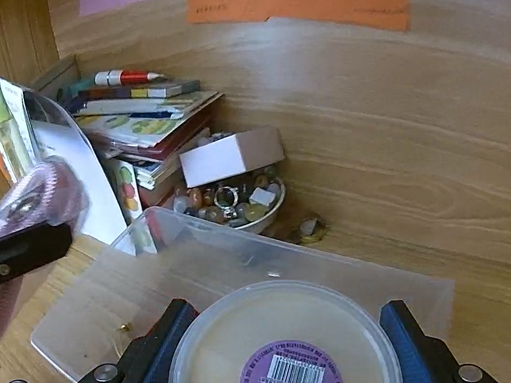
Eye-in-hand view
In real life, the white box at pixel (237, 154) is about 3.9 inches long.
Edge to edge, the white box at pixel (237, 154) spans 1.3 inches.
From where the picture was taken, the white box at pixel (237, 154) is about 10.7 inches away.
